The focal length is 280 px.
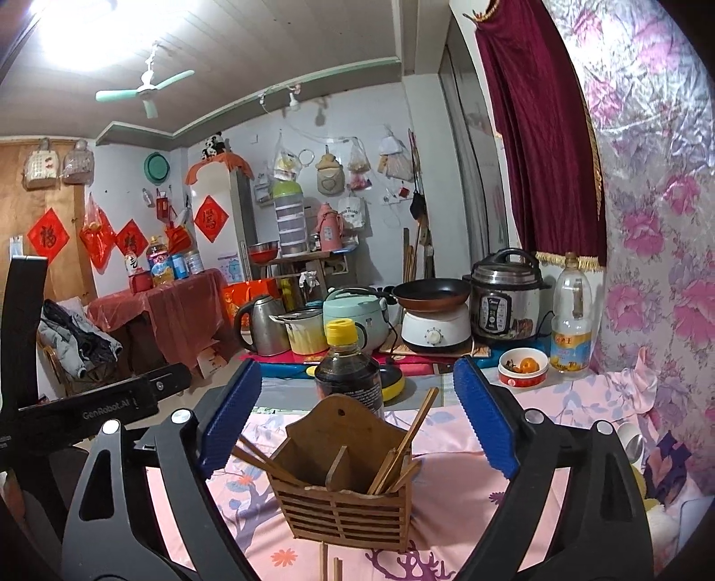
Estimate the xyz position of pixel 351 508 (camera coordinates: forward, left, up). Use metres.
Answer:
(0.208, 0.007, -0.222)

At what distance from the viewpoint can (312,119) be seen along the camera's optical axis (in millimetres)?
2191

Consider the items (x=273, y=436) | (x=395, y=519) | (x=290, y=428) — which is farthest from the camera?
(x=273, y=436)

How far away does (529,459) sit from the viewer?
0.061m

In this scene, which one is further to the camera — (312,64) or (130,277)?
(312,64)

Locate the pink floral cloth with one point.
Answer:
(474, 514)

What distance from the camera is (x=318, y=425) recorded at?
270 mm

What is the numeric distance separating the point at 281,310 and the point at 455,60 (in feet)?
6.467

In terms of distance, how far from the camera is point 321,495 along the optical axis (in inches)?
8.37

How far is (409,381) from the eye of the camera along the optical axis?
67.5cm

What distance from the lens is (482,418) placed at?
0.095 meters

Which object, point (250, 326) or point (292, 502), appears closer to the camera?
point (292, 502)

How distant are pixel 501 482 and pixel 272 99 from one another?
8.843 feet

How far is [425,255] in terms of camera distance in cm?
218.9

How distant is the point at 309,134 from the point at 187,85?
1.218 metres

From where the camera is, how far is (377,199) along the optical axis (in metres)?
2.266

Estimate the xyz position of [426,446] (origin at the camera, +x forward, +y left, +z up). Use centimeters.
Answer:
(39.0, -11.3, -26.6)

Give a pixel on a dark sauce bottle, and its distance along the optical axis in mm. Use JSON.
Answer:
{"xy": [346, 375], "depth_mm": 280}

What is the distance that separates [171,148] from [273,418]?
10.452 ft
